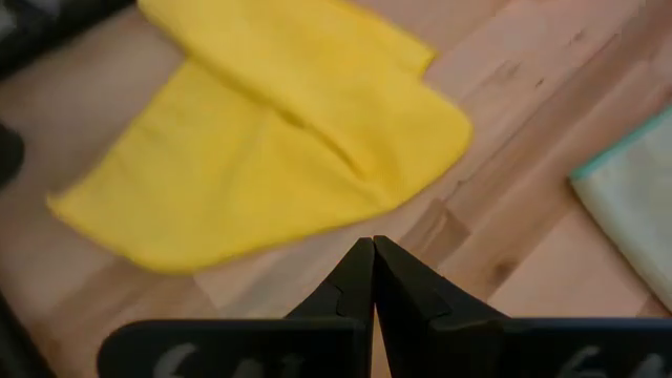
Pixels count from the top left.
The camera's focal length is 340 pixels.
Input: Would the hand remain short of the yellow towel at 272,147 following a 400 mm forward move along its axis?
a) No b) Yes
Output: a
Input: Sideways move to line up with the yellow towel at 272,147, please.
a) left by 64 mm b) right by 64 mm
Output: a
